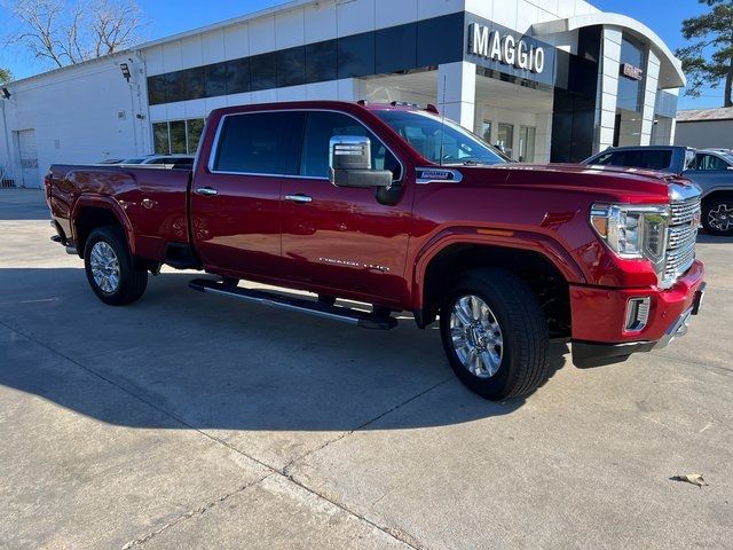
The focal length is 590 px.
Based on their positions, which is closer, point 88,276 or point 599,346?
point 599,346

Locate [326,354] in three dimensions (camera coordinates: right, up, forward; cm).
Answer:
(-33, -66, 488)

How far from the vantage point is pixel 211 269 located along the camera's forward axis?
5672 millimetres

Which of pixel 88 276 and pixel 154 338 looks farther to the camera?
pixel 88 276

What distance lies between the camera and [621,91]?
20484 millimetres

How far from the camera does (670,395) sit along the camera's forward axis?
4.07 m

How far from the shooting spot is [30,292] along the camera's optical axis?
23.6 feet

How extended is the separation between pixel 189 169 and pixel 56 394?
8.79ft

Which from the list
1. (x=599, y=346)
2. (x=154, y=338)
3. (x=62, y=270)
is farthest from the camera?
(x=62, y=270)

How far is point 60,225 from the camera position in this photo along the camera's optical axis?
6.96 m

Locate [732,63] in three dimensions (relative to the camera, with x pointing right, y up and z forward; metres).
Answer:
(27.48, 15.87, 44.00)

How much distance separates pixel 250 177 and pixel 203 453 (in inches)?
102

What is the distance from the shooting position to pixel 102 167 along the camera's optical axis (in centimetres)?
625

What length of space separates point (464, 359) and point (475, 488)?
4.03ft

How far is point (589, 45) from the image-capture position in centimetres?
1848

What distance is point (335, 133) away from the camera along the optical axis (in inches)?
185

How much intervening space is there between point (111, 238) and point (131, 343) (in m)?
1.53

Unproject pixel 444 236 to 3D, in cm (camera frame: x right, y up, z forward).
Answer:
(51, 25, 385)

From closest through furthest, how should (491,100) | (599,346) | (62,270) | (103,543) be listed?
(103,543)
(599,346)
(62,270)
(491,100)

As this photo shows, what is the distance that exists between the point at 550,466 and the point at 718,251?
9.08 meters

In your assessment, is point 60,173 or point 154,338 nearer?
point 154,338

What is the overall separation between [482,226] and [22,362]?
376cm

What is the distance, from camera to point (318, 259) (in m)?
4.65
